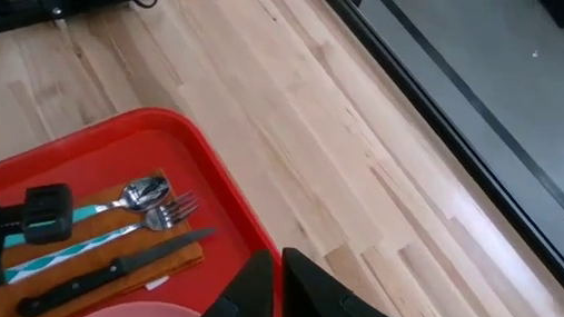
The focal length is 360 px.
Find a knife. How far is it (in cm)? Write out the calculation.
Location: (33, 306)
Edges: (18, 312), (212, 228)
Span in the image = √((212 − 18)² + (312 − 228)²) = 211 px
Real span ≈ 21.1 cm
Distance = focal length × real span / span in the image = 360 × 21.1 / 211 = 36.0 cm
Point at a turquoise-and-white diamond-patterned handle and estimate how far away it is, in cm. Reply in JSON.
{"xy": [30, 267], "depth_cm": 36.8}
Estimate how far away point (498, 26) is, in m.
2.063
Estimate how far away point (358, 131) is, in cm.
51.9
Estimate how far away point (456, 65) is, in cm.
187.6
